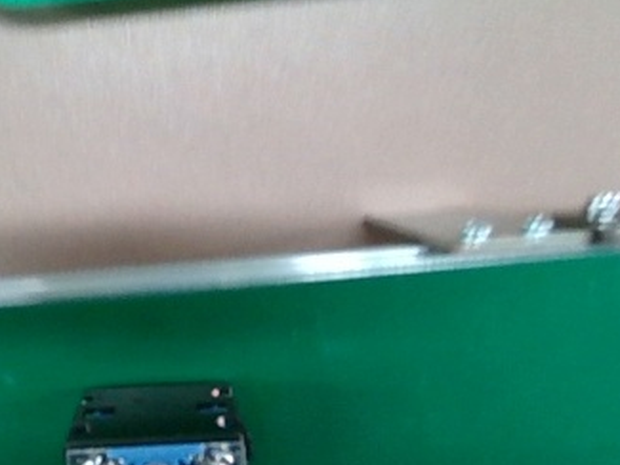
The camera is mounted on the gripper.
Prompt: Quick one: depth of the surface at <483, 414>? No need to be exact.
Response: 172 millimeters

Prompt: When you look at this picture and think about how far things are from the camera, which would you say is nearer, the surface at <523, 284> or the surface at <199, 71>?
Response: the surface at <523, 284>

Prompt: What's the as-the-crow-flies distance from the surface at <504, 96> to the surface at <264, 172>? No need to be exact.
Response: 77 millimeters

